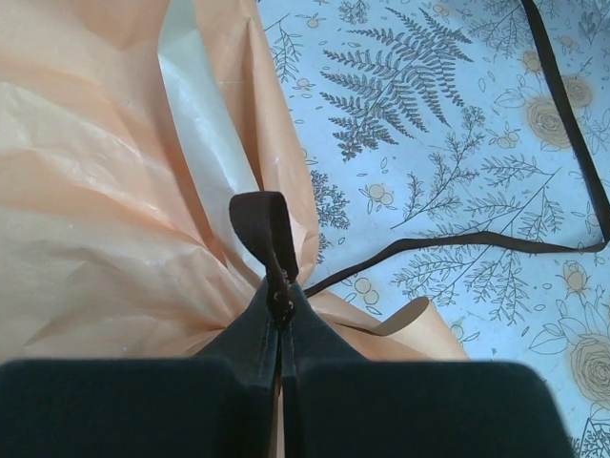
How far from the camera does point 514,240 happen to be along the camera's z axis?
0.260 m

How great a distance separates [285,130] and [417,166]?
0.106m

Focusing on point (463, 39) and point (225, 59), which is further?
point (463, 39)

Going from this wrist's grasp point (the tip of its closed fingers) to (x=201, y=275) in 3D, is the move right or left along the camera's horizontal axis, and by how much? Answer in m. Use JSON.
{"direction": "left", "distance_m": 0.036}

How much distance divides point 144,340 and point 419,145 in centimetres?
20.6

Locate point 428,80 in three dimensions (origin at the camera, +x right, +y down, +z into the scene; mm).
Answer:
(88, -107, 298)

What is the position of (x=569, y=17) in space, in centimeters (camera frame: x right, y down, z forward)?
(22.2, -17.8, 35.1)

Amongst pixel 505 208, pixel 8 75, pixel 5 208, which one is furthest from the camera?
pixel 505 208

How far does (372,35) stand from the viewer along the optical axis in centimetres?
30.5

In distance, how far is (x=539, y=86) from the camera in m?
0.315

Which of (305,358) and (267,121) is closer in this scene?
(305,358)

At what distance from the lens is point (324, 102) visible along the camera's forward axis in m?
0.275

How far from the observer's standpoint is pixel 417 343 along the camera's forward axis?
0.159m

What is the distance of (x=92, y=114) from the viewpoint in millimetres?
190

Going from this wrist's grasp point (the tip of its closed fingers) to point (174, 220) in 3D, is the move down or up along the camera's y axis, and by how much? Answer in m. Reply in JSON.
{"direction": "up", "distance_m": 0.024}

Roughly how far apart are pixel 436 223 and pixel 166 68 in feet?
0.574

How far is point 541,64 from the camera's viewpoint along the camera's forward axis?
1.064ft

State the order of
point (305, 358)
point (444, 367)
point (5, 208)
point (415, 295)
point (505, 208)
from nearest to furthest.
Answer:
1. point (444, 367)
2. point (305, 358)
3. point (5, 208)
4. point (415, 295)
5. point (505, 208)

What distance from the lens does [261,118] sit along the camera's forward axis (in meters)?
0.198

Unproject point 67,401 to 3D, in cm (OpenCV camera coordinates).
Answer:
(-1.9, 1.3, 3.1)

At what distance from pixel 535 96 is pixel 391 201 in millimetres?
154

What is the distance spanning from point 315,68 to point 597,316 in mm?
238

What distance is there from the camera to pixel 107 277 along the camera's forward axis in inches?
6.14

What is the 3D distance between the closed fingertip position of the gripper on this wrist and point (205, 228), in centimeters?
6.2

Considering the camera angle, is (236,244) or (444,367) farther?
(236,244)

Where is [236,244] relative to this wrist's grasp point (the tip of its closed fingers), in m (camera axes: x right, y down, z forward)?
(-0.023, -0.013, 0.035)

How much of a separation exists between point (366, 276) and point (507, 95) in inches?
7.21
